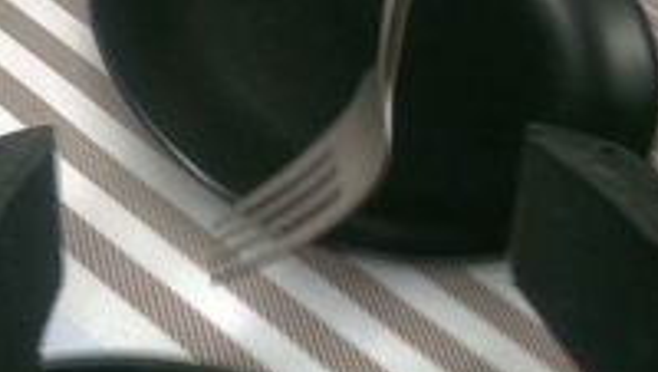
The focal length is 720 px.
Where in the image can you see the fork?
[376, 80]

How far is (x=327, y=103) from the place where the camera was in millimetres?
253

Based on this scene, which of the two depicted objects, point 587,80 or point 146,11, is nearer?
point 146,11

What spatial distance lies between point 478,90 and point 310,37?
0.065 m

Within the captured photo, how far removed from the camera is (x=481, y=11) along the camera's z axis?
29.5 centimetres

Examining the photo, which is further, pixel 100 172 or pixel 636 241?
pixel 100 172

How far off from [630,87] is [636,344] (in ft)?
0.705

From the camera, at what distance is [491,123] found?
0.268 m

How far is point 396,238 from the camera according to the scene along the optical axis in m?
0.215

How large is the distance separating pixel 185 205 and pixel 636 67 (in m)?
0.174

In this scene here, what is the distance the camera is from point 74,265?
0.207 metres

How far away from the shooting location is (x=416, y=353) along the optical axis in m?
0.227

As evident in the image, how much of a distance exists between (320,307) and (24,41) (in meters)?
0.137

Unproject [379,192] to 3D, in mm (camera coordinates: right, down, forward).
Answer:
(15, 2, 234)

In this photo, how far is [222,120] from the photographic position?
0.232 meters

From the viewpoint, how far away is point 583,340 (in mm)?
91

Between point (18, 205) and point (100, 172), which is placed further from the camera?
point (100, 172)

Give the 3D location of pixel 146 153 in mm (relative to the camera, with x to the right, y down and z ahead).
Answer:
(-61, -11, 231)
